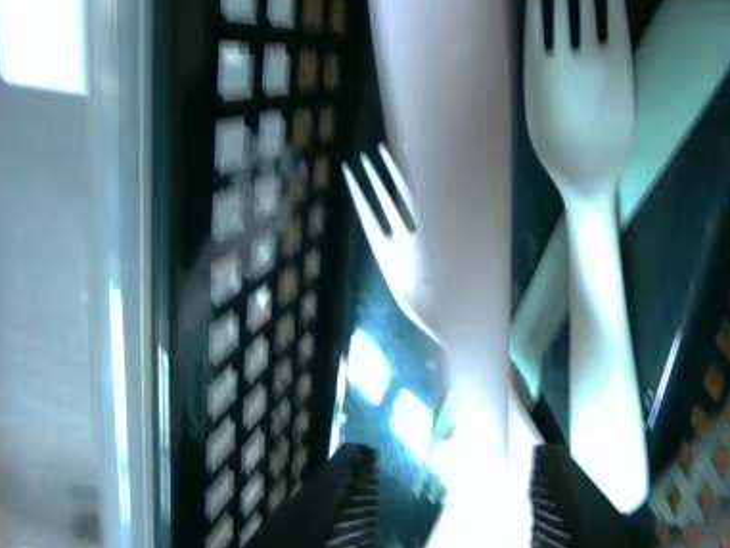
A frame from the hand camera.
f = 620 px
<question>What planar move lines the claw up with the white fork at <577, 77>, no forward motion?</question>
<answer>Right 29 millimetres; up 50 millimetres.</answer>
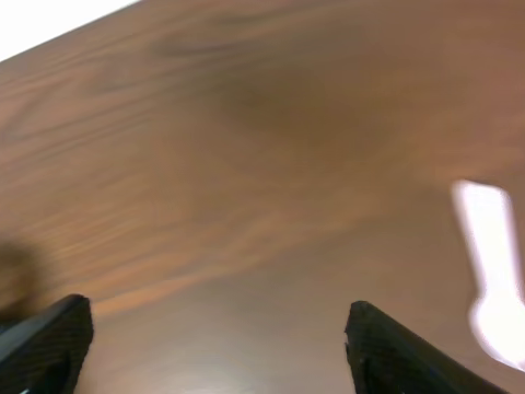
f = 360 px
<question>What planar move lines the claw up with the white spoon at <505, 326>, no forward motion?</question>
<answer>Right 253 millimetres; down 161 millimetres.</answer>
